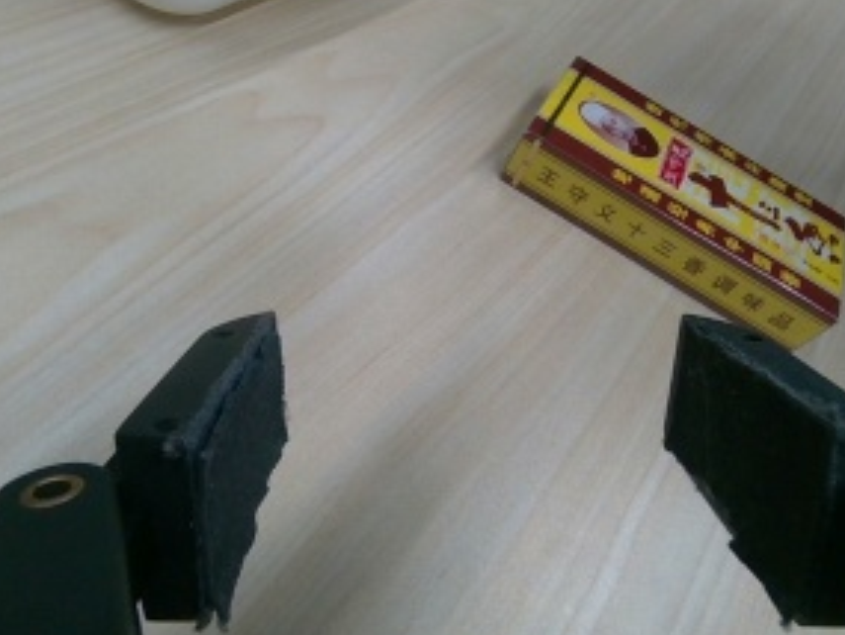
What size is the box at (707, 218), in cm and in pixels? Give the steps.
Actual size ≈ 11.7 cm
Opposite edges: (538, 115), (840, 299)
Size in pixels = √((840 - 538)² + (299 - 115)²) = 354 px
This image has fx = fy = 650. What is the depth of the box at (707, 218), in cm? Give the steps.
Depth = focal length × actual size / size in pixels = 650 × 11.7 / 354 = 21.5 cm
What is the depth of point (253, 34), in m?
0.232
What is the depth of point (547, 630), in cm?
15.2
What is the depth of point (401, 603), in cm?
14.6
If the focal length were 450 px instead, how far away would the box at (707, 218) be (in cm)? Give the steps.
Depth = focal length × actual size / size in pixels = 450 × 11.7 / 354 = 14.9 cm
